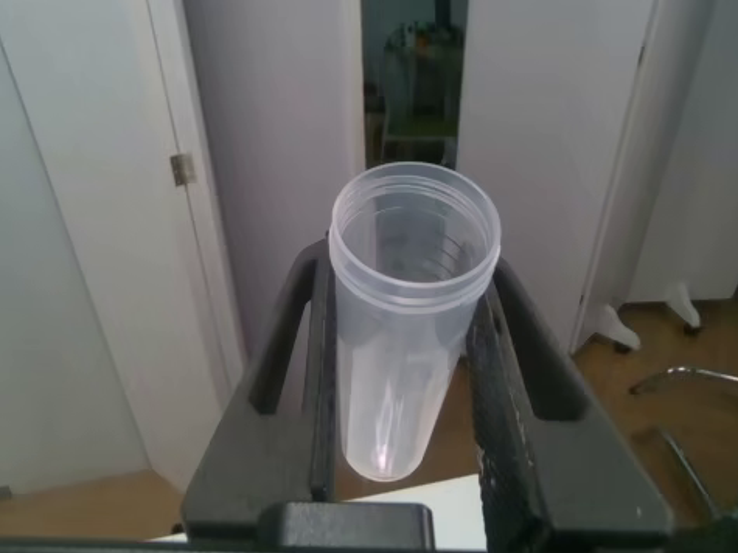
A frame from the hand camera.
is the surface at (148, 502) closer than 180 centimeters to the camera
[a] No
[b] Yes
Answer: b
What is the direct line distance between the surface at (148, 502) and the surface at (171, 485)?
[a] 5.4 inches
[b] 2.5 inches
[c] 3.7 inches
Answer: b
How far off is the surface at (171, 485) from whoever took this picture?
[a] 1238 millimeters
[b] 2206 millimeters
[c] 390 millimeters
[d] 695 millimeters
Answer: a
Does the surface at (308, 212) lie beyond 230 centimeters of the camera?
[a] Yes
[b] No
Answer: b
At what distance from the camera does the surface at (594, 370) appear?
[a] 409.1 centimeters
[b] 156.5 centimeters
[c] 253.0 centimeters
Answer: b
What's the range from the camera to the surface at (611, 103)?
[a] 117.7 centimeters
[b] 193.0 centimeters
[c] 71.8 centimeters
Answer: a
